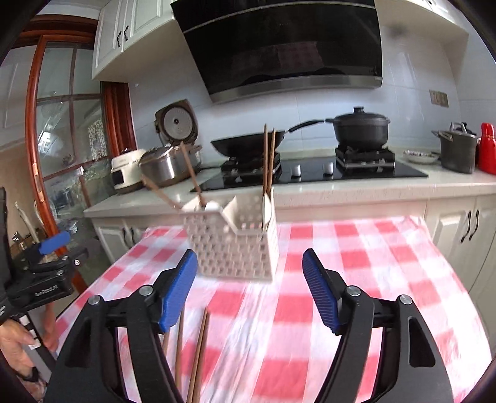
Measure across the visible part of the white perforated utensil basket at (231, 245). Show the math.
True size ~ 15.0 cm
Edges: (227, 197), (234, 278)
Apparent size = sqrt((234 - 227)**2 + (278 - 197)**2) = 81 px
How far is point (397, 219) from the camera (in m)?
0.402
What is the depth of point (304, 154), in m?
0.950
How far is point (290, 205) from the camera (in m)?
0.472
